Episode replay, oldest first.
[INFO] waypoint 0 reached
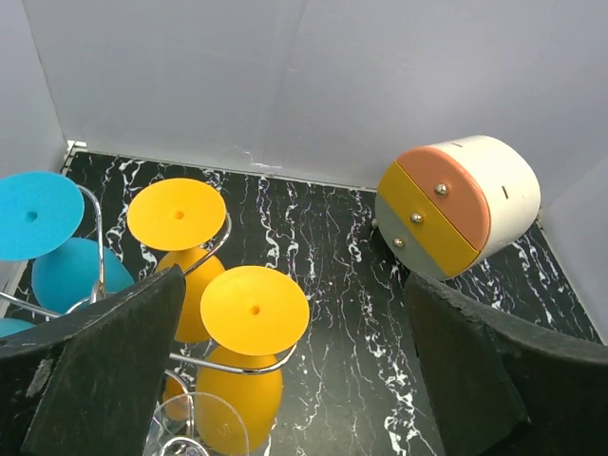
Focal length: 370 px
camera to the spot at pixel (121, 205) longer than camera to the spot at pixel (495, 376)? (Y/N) Y
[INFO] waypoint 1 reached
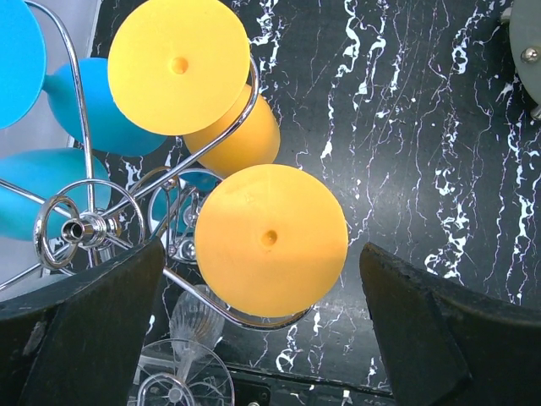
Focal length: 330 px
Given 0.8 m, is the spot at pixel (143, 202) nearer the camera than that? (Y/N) Y
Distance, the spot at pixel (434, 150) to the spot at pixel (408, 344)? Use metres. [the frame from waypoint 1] about 0.478 m
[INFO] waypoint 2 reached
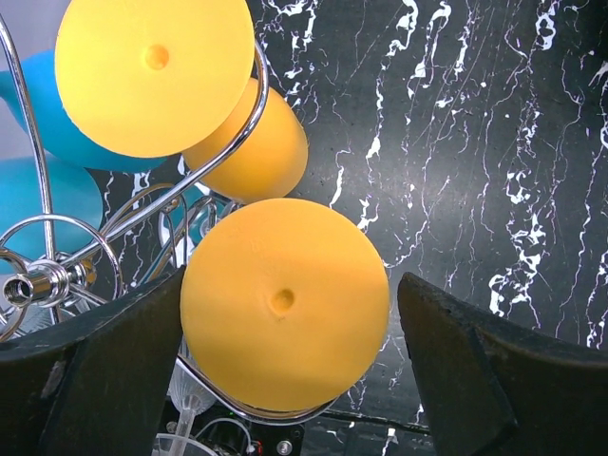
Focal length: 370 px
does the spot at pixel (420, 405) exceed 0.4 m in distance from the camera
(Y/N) Y
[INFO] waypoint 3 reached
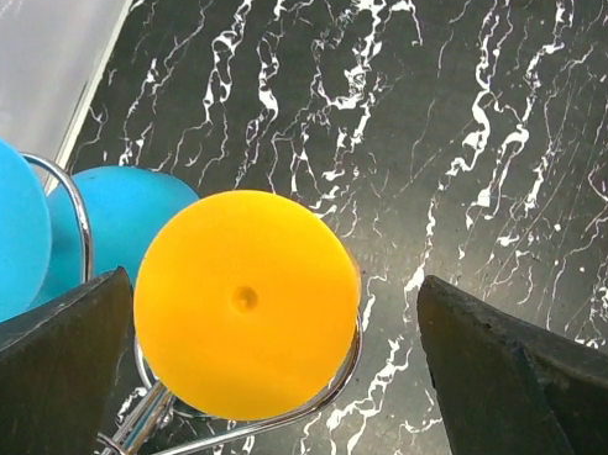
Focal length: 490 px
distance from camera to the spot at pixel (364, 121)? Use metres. about 0.506 m
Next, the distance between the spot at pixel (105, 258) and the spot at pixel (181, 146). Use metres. about 0.289 m
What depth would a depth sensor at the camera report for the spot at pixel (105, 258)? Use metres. about 0.228 m
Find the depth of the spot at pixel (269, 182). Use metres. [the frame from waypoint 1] about 0.168 m
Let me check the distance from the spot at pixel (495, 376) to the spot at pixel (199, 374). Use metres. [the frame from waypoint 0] about 0.287 m
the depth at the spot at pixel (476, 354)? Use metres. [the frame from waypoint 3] about 0.107 m
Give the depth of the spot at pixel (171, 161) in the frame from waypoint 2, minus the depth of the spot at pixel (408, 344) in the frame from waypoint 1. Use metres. 0.368 m
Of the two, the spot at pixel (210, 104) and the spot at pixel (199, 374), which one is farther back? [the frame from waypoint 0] the spot at pixel (210, 104)
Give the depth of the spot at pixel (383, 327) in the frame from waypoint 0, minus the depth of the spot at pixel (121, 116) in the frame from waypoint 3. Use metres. 0.166 m
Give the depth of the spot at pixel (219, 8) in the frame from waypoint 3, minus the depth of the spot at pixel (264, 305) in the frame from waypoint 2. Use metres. 0.375 m
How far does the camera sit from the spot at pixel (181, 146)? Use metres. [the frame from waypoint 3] about 0.498 m
